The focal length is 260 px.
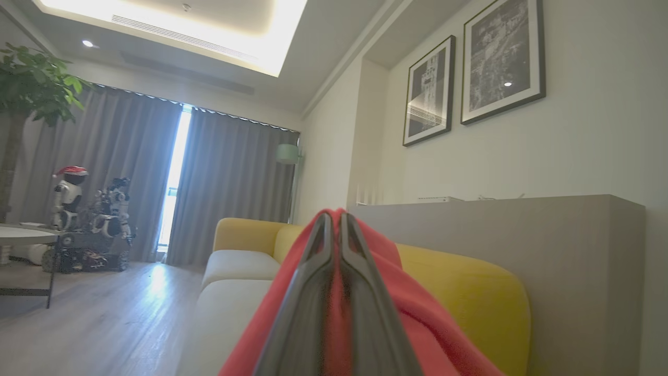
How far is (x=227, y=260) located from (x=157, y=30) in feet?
8.213

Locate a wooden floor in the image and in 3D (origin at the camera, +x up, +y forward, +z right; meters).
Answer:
[104,324], at (-0.731, 1.423, -1.343)

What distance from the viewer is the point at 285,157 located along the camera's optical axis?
327.6 centimetres

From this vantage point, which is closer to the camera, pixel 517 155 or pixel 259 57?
pixel 517 155

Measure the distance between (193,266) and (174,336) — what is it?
6.475 ft

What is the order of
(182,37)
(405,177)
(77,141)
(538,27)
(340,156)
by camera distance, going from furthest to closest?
(77,141) → (182,37) → (340,156) → (405,177) → (538,27)

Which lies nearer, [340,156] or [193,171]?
[340,156]

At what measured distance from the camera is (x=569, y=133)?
0.941m

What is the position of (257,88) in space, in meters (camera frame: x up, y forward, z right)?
(1.477, 3.385, -1.026)

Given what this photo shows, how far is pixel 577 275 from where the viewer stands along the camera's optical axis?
25.51 inches

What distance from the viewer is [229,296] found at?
1129 millimetres

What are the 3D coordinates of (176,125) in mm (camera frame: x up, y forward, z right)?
(985, 3347, -2091)

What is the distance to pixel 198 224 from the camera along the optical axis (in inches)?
131.45

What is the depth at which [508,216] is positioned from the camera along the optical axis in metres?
0.852

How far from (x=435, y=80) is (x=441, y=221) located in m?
1.026

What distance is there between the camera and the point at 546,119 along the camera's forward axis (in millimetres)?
1027

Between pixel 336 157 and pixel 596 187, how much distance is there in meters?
1.810

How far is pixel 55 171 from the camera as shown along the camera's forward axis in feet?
9.152
